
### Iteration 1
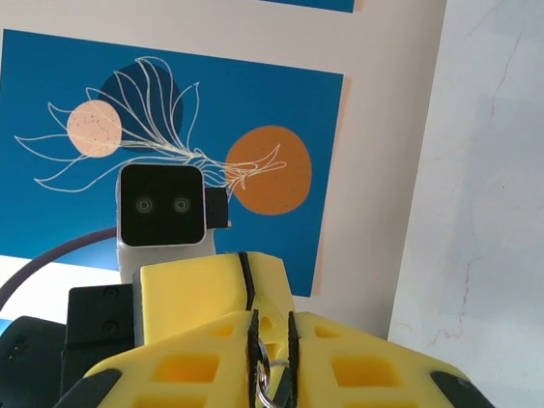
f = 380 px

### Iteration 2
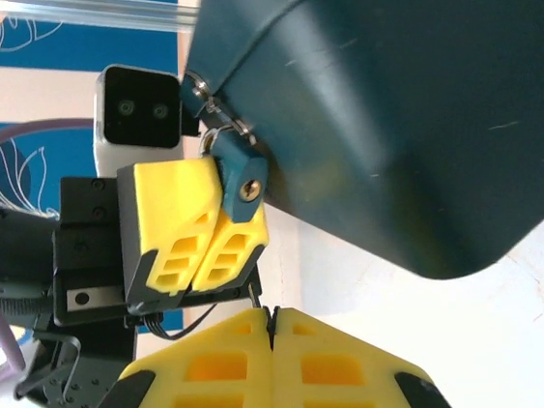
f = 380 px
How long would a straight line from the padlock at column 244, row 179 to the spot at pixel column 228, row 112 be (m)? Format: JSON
{"value_m": 0.026}
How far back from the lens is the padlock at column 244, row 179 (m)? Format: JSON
{"value_m": 0.122}
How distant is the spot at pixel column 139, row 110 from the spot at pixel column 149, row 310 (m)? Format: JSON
{"value_m": 0.103}
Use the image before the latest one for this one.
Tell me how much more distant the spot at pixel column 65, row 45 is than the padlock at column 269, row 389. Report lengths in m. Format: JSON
{"value_m": 0.524}
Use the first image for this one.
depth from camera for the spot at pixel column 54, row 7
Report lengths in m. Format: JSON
{"value_m": 0.648}
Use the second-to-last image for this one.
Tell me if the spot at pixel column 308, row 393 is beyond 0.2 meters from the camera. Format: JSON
{"value": false}
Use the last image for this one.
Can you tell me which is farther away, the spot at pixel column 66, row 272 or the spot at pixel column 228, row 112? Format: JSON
{"value": "spot at pixel column 66, row 272"}
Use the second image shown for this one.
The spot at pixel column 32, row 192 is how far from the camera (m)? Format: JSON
{"value_m": 0.702}
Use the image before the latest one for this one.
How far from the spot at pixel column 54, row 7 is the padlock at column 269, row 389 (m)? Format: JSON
{"value_m": 0.761}
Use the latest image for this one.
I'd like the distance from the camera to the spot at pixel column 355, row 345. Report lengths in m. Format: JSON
{"value_m": 0.074}
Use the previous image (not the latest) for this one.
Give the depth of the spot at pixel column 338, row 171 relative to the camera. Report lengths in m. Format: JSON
{"value_m": 0.683}
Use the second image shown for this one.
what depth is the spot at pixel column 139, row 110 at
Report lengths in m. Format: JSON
{"value_m": 0.200}
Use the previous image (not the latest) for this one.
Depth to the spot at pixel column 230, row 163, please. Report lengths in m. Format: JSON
{"value_m": 0.684}
